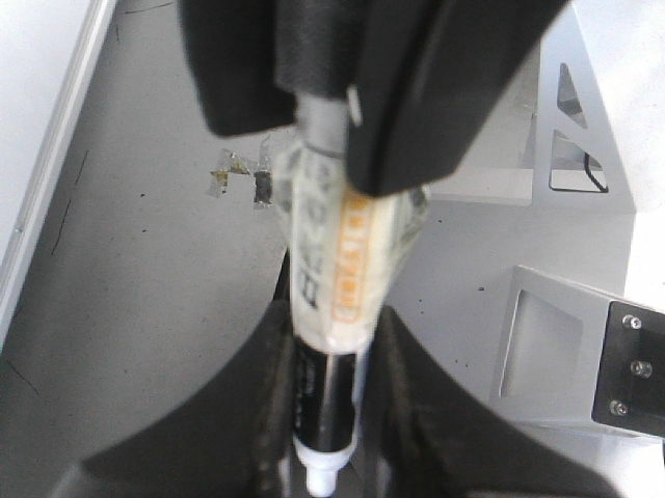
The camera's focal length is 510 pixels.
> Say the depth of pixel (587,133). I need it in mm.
412 mm, roughly.
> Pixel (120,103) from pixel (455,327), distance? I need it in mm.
Best guess: 743 mm.
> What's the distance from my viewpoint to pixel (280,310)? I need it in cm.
Close to 11.2 cm.
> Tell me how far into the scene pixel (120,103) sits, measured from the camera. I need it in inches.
It's about 37.7 in away.
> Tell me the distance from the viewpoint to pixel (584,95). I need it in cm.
It's 38.7 cm away.
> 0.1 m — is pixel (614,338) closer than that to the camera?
No.
